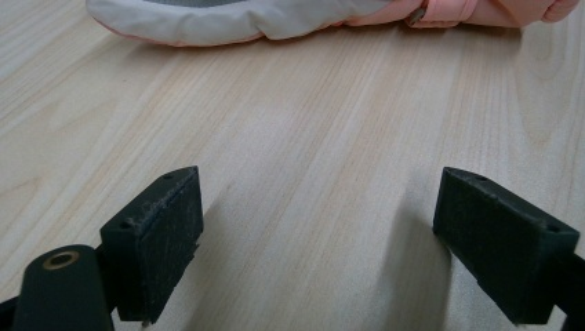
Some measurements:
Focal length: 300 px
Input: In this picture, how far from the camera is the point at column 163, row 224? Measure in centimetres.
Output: 6.6 centimetres from the camera.
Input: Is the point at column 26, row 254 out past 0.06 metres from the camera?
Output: Yes
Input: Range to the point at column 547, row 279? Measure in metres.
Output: 0.060 metres.
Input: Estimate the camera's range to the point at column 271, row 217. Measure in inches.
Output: Close to 4.1 inches.
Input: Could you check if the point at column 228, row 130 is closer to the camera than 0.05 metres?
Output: No
